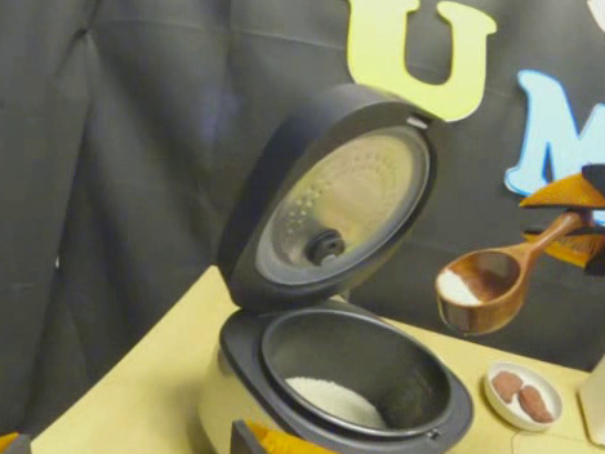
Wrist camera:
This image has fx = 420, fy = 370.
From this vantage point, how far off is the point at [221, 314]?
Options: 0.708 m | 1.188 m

0.708 m

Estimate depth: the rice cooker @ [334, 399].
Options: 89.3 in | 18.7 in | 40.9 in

18.7 in

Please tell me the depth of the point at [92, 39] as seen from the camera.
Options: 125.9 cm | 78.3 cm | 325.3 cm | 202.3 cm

78.3 cm

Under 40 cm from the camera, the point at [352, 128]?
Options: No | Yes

Yes

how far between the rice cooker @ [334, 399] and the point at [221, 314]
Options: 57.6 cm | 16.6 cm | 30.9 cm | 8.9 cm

30.9 cm

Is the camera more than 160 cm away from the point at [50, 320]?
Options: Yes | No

No

